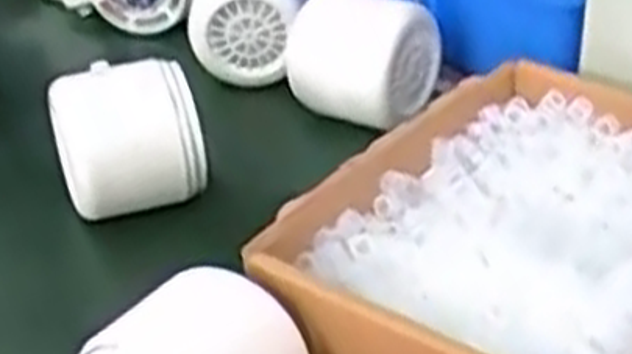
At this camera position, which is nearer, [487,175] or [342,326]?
[342,326]

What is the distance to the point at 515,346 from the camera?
354 mm

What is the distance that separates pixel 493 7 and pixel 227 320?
28.4 cm

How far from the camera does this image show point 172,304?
35.6 centimetres

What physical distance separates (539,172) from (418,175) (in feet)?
0.156

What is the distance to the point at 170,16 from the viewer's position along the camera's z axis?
2.109 ft

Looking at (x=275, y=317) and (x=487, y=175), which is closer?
(x=275, y=317)

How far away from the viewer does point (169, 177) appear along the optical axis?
1.544 feet

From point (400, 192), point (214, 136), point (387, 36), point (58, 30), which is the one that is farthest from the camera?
point (58, 30)

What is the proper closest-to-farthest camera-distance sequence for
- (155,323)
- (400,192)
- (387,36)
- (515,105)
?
1. (155,323)
2. (400,192)
3. (515,105)
4. (387,36)

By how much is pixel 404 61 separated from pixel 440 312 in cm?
18.2

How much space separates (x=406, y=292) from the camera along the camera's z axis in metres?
0.379

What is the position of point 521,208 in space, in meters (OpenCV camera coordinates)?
(0.075, 0.011, 0.423)

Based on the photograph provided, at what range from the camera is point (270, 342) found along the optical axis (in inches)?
13.88

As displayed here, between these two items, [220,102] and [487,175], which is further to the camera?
[220,102]

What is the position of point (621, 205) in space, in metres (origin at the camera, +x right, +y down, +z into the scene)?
(0.111, 0.010, 0.421)

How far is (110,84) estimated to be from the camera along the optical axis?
1.614ft

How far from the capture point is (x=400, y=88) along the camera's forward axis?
1.732 ft

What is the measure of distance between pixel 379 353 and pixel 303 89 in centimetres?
21.1

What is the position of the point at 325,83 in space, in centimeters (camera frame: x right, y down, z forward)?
(0.4, -4.2, 53.1)

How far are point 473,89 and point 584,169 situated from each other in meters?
0.055

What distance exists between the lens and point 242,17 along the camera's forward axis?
569 millimetres

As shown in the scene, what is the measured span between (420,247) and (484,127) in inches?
2.94
